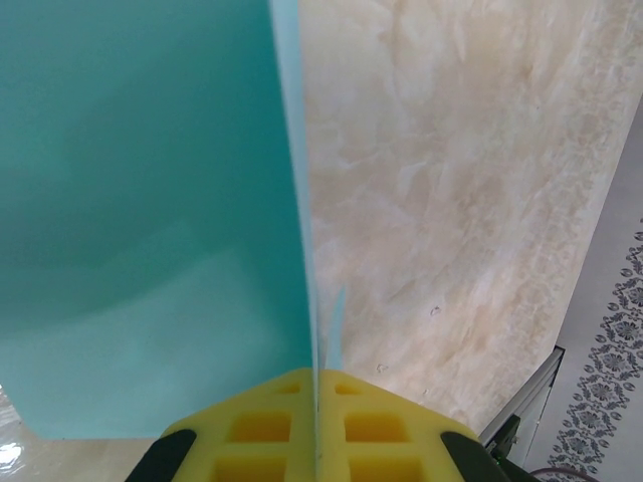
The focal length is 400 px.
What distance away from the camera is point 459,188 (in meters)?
0.218

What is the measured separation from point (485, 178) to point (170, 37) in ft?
0.656

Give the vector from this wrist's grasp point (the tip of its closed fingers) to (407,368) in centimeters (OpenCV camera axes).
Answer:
(5.6, 4.2, 15.0)

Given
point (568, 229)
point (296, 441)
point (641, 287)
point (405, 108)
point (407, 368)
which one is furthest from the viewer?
point (641, 287)

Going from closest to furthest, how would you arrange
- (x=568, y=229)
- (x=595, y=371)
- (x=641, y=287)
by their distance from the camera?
(x=568, y=229) → (x=641, y=287) → (x=595, y=371)

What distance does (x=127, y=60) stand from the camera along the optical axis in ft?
0.285

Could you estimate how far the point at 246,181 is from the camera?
11.8 centimetres

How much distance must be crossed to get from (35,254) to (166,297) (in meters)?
0.035

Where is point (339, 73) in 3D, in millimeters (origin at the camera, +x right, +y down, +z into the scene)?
(8, -57, 131)

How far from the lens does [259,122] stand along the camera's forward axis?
0.115 metres

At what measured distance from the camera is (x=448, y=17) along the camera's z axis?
0.534 feet

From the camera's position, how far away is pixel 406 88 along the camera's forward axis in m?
0.158

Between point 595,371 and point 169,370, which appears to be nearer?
point 169,370

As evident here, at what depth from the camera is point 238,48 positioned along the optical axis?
0.103 metres

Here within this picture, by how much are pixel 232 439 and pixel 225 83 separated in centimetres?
8.5

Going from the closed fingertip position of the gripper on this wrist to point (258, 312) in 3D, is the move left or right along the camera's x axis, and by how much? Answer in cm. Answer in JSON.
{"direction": "left", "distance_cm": 2.1}

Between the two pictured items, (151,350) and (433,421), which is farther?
(151,350)

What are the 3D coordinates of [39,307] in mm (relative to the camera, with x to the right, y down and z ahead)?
(-63, 15, 90)

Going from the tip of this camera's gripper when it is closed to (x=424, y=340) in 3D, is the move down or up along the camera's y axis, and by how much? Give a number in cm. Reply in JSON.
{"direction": "down", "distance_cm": 2.6}

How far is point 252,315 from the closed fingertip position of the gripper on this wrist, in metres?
0.050

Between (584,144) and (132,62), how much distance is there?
412 mm

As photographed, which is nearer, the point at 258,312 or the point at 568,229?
the point at 258,312

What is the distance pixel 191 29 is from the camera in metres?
0.094

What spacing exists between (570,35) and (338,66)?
0.225 m

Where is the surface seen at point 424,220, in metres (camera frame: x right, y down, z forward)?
(0.056, -0.012, 0.201)

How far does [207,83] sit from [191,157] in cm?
1.9

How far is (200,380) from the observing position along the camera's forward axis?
0.129 m
